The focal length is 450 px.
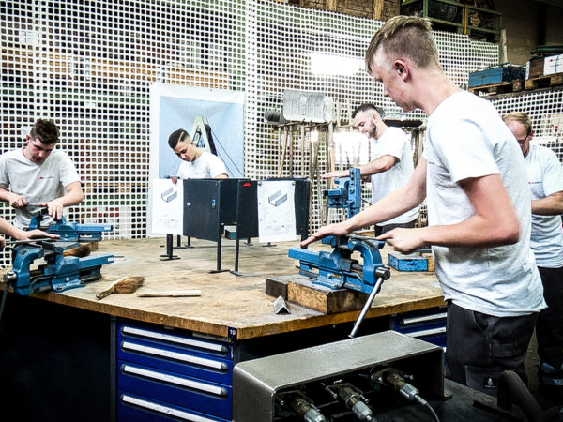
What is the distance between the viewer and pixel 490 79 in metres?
6.78

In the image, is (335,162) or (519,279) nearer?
(519,279)

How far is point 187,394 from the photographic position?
1880 millimetres

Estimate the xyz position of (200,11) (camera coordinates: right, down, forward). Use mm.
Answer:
(-940, -2302, 5134)

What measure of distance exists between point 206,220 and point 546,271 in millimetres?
2328

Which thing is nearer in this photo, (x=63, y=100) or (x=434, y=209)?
(x=434, y=209)

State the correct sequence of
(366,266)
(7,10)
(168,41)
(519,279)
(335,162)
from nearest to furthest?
(519,279) → (366,266) → (7,10) → (168,41) → (335,162)

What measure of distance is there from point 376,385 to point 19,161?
10.6 ft

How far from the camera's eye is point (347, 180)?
1.99 meters

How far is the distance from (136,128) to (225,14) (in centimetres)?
176

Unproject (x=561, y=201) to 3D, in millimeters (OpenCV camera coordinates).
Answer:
(1782, -63, 3024)

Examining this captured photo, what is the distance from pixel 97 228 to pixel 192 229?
66 centimetres

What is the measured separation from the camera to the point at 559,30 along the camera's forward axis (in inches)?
461

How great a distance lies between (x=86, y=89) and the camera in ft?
15.1

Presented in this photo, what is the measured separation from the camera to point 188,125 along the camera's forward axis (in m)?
5.10

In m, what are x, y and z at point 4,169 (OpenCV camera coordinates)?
(-2.11, -0.32, 3.27)

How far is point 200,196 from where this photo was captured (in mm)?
2895

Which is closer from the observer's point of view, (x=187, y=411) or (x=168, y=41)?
(x=187, y=411)

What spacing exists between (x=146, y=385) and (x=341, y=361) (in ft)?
4.41

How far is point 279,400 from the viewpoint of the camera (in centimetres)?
87

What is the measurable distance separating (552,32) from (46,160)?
12337 millimetres

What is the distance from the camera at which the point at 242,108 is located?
546 cm

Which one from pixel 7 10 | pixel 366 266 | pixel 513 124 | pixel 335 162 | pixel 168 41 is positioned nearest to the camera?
pixel 366 266
